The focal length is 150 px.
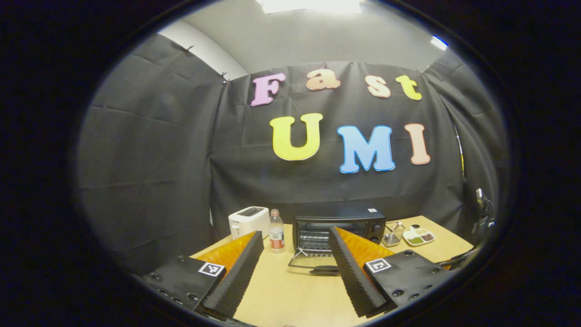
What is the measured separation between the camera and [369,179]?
2.587ft

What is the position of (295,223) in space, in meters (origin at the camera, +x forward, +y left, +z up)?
(0.533, -0.017, -0.254)

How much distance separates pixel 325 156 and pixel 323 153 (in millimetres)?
24

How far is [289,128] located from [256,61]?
185.7cm

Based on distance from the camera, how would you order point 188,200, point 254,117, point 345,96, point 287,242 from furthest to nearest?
point 254,117 > point 345,96 > point 188,200 > point 287,242

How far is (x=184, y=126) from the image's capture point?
0.777 meters

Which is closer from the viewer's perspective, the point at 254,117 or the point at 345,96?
the point at 345,96

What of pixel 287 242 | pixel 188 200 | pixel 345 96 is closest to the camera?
pixel 287 242

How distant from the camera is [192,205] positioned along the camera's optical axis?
763 millimetres

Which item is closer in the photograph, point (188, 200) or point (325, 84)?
point (188, 200)

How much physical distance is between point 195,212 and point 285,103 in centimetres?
108.1

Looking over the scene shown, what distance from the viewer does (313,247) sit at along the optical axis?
0.528 m

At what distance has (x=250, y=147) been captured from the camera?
97.8 cm

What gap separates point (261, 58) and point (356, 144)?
6.871 feet

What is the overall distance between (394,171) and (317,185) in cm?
51.4

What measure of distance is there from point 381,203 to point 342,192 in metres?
0.281

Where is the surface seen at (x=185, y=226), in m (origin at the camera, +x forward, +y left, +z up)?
(0.669, 0.673, -0.437)

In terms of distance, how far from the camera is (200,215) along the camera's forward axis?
0.808 meters

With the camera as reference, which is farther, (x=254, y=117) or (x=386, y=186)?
(x=254, y=117)

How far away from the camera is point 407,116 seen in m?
0.738

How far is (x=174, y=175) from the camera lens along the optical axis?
682mm

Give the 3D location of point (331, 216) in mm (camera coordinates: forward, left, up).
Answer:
(515, -155, -218)

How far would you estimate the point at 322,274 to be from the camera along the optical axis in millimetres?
357
